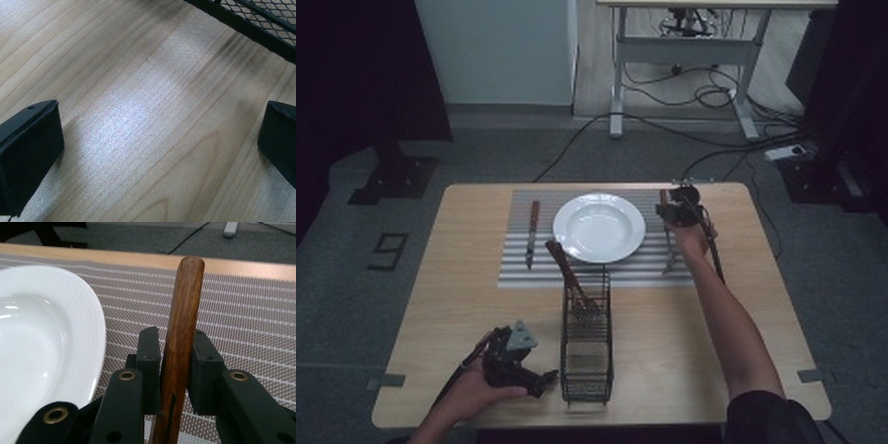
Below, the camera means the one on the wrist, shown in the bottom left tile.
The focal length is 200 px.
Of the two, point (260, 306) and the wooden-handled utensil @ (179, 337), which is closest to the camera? The wooden-handled utensil @ (179, 337)
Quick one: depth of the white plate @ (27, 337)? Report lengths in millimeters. 187 mm
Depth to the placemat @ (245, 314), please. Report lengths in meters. 0.165 m
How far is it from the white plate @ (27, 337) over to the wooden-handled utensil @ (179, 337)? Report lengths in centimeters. 16.4 cm
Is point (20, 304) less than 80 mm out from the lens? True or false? False
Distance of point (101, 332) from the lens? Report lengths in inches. 5.5 in
